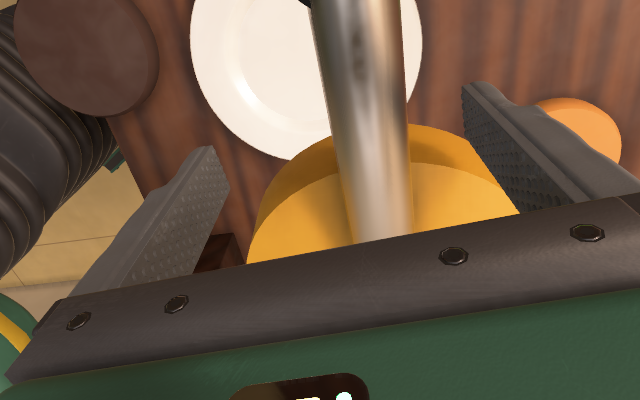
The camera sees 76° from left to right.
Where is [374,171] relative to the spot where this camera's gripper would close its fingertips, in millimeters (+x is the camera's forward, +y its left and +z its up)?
(-20, -14, -15)

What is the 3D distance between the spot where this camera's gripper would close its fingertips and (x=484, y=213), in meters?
0.084

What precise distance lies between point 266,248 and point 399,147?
3.94 inches

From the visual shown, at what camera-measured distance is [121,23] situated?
44.6 centimetres

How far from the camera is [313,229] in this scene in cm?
21.2

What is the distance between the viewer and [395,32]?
0.138 meters

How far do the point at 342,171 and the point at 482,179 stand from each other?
72mm

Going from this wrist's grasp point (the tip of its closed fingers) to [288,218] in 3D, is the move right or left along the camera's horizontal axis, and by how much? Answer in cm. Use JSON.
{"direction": "left", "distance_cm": 2.4}

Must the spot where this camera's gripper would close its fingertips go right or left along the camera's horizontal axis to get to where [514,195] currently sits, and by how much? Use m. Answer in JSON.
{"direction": "right", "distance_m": 0.054}

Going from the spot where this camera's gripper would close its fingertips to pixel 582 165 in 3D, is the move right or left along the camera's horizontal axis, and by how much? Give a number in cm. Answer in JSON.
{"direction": "right", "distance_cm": 5.5}

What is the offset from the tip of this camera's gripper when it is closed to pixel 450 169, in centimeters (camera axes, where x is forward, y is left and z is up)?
(0.8, -5.4, -1.2)

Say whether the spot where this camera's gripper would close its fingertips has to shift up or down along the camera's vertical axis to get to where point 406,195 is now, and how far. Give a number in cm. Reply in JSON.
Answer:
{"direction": "down", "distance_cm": 2.5}

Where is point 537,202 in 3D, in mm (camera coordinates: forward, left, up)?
(110, -59, -1)

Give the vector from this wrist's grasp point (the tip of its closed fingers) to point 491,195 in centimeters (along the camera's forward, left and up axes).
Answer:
(1.6, -7.6, -2.4)

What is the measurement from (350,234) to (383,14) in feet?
0.363

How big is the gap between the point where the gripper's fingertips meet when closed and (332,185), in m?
0.025

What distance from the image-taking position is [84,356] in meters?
0.070

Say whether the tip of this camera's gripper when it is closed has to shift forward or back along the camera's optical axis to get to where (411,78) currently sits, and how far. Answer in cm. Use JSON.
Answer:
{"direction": "forward", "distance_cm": 28.1}

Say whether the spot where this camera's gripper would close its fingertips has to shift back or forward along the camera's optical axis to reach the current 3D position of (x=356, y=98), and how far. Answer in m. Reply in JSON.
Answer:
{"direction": "back", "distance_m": 0.038}

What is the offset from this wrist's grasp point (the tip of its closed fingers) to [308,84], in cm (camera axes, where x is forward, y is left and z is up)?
(30.3, 2.1, 11.2)
